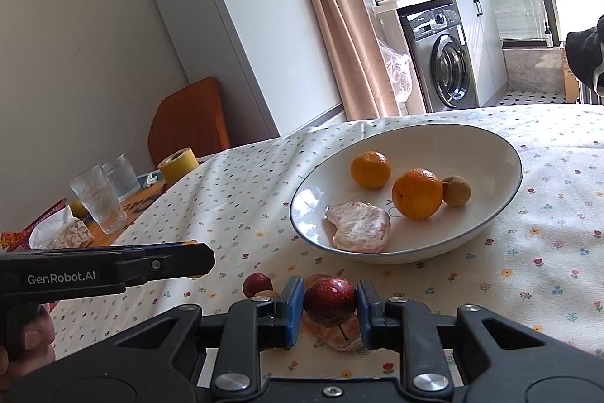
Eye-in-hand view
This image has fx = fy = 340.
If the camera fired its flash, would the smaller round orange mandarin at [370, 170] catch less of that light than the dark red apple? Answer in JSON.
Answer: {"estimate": "yes"}
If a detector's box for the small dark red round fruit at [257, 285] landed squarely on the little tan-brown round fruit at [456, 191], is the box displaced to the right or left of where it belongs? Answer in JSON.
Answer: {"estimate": "right"}
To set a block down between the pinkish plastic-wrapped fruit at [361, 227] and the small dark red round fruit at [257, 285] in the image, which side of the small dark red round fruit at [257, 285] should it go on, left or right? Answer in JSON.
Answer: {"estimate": "right"}
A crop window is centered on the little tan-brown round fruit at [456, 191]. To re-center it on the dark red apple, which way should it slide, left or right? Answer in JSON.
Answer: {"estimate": "left"}
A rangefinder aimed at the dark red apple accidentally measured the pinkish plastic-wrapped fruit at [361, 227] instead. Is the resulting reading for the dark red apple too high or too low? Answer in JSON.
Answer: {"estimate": "too high"}
